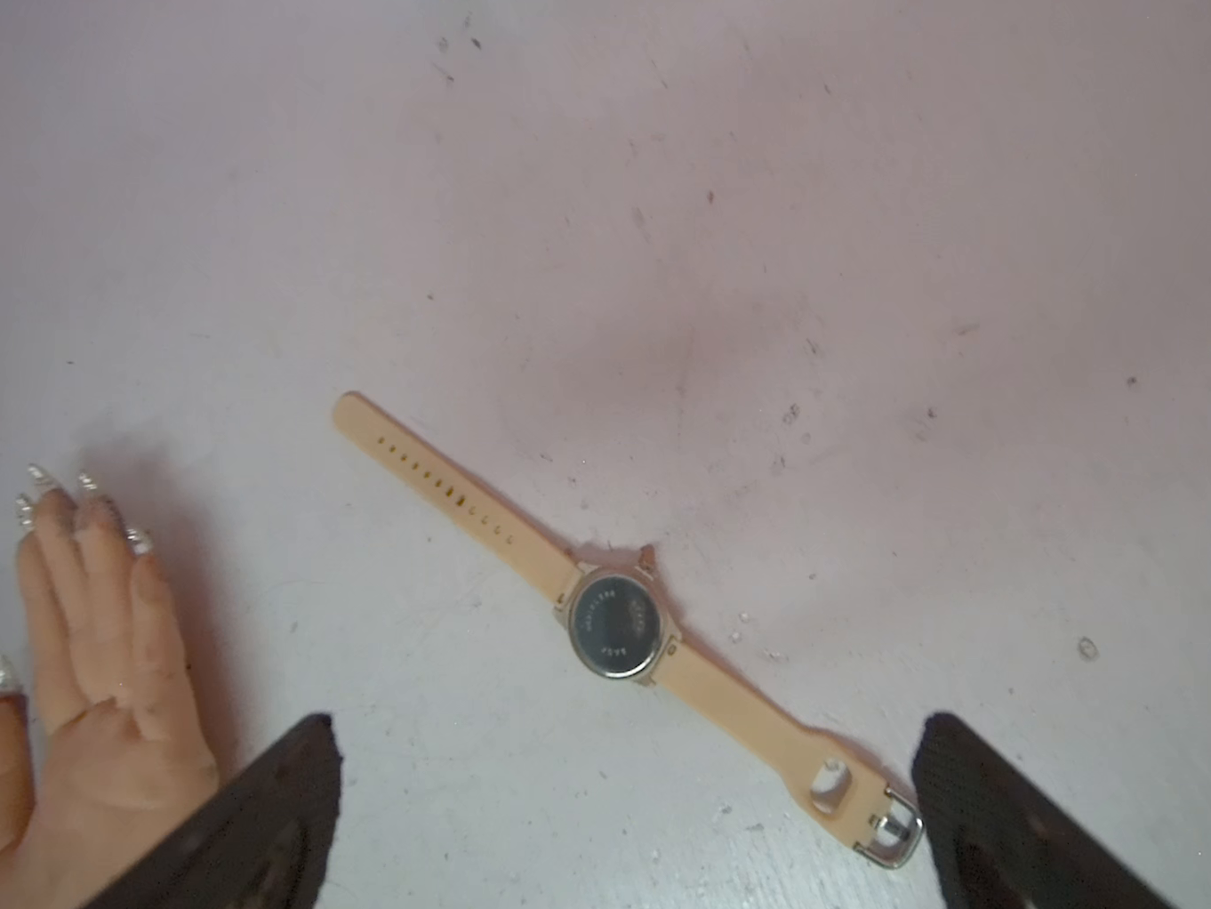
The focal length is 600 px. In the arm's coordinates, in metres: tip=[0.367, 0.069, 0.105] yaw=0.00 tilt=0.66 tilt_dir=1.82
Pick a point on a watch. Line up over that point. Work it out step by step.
Watch: pixel (614, 626)
Going straight down, the gripper lands at: (704, 635)
Offset right in the picture ≈ -0.027 m
Offset up in the picture ≈ 0.003 m
Picture right, in the arm's axes = (cos(yaw), sin(yaw)) = (cos(0.00), sin(0.00)) = (1.000, 0.000)
Picture up, in the arm's axes = (-sin(yaw), cos(yaw)) = (0.000, 1.000)
Move = offset right · picture right + offset up · picture up = -0.027 · (1.000, 0.000) + 0.003 · (0.000, 1.000) = (-0.027, 0.003) m
Goal = tip + move = (0.367, 0.069) + (-0.027, 0.003) = (0.340, 0.072) m
Distance to move = √((-0.027)² + 0.003²) = 0.027 m
Lined up before moving (within 0.02 m)? 0.027 ≥ 0.02, so no
